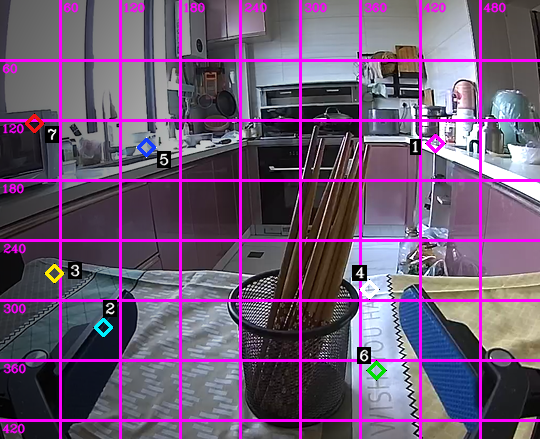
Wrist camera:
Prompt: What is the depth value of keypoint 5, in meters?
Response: 2.031 m

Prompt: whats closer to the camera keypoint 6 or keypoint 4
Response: keypoint 6

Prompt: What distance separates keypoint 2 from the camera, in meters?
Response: 0.086 m

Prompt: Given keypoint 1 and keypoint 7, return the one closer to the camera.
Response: keypoint 7

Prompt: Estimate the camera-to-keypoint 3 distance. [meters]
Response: 0.462 m

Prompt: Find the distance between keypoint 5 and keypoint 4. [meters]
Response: 1.983 m

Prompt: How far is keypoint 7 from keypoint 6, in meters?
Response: 1.114 m

